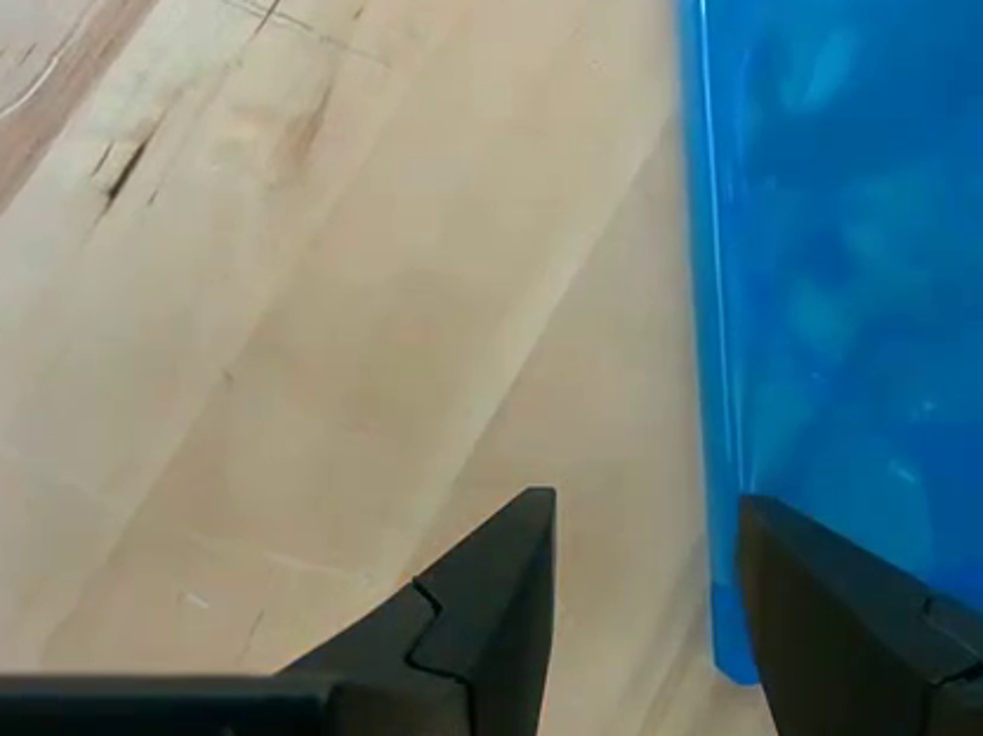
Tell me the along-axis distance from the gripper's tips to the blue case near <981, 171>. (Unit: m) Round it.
0.07
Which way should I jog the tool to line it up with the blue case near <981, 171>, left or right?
right
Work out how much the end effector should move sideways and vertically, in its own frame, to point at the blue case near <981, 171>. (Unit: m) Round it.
right by 0.07, then up by 0.05
